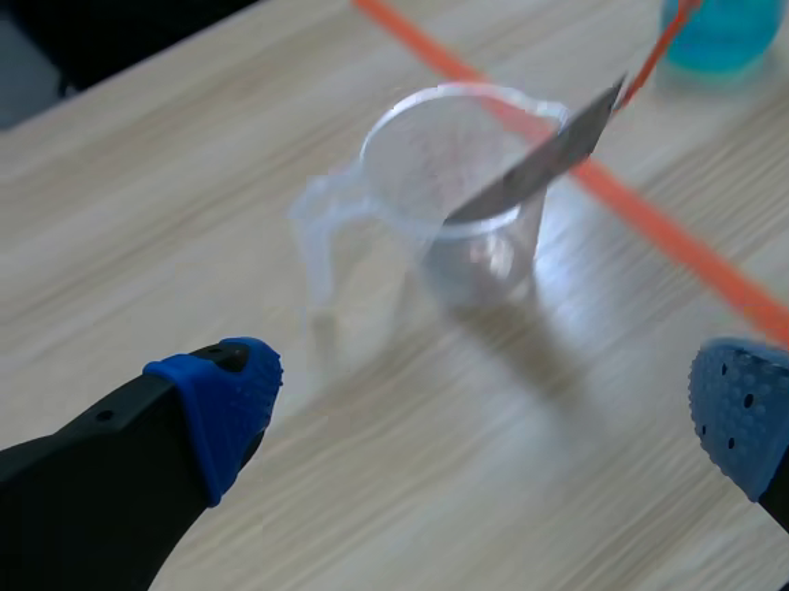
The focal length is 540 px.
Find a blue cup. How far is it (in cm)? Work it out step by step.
Pixel: (728, 34)
Opposite edges: (677, 36), (774, 36)
Apparent size = 774 − 677 = 97 px
True size ≈ 6.1 cm
Depth = focal length × true size ÷ apparent size = 540 × 6.1 ÷ 97 = 34.0 cm
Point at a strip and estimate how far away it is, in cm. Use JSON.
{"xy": [745, 297], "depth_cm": 28.2}
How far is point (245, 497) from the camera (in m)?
0.271
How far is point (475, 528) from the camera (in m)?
0.248
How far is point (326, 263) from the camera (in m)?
0.335
